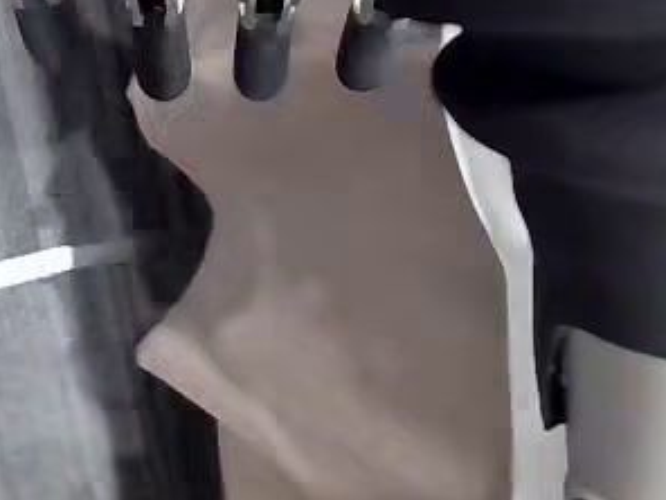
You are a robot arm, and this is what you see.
<question>Of the spot at 113,199 and the spot at 613,278, which has the smaller depth?</question>
<answer>spot at 613,278</answer>
<question>Please compute the straight-line distance between the spot at 374,43 and the spot at 597,122. I need it in centimetres. Number only.</question>
<answer>8.6</answer>
<question>At what distance from the camera does the spot at 640,278 appear, in centimetres? Number only.</question>
<answer>7.0</answer>
<question>Compare the depth of the spot at 250,390 and the spot at 588,84; which is closer to the camera?</question>
<answer>spot at 588,84</answer>
